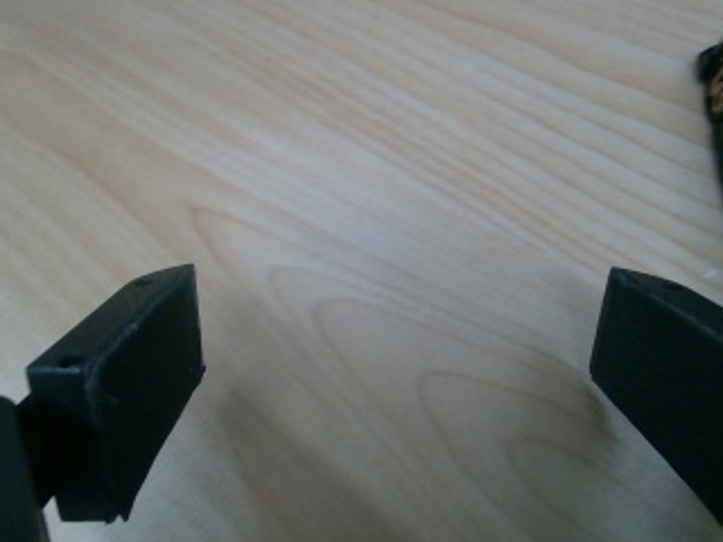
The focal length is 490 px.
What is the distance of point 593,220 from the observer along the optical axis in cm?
12.6

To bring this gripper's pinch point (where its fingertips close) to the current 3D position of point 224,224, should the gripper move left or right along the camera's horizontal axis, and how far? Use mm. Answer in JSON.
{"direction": "left", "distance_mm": 42}

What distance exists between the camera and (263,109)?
0.497 feet

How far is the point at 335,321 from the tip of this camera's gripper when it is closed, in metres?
0.013

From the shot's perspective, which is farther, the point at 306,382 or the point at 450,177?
the point at 450,177

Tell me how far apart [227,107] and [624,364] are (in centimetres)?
13.0

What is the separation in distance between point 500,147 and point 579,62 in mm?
45

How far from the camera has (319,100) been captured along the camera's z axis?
0.500 ft

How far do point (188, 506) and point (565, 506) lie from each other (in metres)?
0.074

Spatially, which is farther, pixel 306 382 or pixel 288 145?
pixel 288 145

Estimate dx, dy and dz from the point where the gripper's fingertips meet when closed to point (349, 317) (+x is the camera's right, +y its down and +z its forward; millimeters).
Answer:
(-8, 4, 3)

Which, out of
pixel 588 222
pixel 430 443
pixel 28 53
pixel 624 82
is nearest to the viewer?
pixel 430 443

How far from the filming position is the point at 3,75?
0.168m

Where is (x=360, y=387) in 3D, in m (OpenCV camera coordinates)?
(0.000, 0.025, 0.108)

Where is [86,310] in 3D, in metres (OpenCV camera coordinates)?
(-0.069, 0.010, 0.120)

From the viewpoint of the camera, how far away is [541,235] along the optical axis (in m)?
0.124

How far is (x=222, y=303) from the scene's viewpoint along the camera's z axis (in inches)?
4.69

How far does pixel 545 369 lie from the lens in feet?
0.353

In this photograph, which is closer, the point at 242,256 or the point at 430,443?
the point at 430,443

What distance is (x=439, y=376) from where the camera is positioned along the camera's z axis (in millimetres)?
108

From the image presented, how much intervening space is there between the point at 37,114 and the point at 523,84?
15.6cm

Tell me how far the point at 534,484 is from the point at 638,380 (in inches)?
1.21

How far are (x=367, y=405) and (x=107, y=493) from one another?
5.5cm

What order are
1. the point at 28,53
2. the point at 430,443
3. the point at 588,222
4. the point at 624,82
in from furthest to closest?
the point at 28,53 → the point at 624,82 → the point at 588,222 → the point at 430,443

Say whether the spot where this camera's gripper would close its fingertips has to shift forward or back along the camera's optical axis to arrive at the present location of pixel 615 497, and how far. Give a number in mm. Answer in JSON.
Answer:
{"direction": "back", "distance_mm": 18}

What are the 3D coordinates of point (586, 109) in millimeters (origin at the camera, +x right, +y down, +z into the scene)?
(66, -47, 145)

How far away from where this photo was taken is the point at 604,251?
0.396 feet
